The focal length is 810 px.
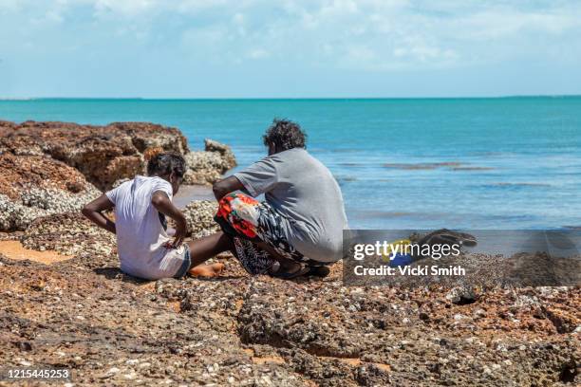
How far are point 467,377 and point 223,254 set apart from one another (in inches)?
148

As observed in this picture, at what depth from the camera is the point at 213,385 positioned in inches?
148

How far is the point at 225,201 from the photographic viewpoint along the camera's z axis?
20.2ft

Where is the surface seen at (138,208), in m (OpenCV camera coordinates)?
(-1.14, 0.11, 6.05)

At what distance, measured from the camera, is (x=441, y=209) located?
15383 millimetres

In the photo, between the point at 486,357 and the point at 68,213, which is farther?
the point at 68,213

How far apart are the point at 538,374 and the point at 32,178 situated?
765 cm

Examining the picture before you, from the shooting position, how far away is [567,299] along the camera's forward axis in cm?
527

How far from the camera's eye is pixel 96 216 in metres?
6.34

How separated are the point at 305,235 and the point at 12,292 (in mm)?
2119

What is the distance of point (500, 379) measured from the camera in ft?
13.0

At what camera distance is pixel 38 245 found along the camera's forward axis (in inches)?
305

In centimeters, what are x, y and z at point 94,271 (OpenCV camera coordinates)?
(-155, 62, 641)

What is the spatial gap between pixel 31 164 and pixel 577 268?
276 inches

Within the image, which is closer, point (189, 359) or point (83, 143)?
point (189, 359)

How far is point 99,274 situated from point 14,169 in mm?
4538

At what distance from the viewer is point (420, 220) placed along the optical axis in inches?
547

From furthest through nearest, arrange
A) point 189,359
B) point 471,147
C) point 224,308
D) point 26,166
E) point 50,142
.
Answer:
point 471,147 > point 50,142 > point 26,166 > point 224,308 > point 189,359

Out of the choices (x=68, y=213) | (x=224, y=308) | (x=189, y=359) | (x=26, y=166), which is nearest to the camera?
(x=189, y=359)

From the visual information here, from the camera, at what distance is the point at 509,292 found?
17.8 feet

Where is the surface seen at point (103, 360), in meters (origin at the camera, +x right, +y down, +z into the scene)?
(-0.92, 0.82, 3.96)

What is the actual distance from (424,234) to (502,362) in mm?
3677

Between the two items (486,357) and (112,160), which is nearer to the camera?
(486,357)
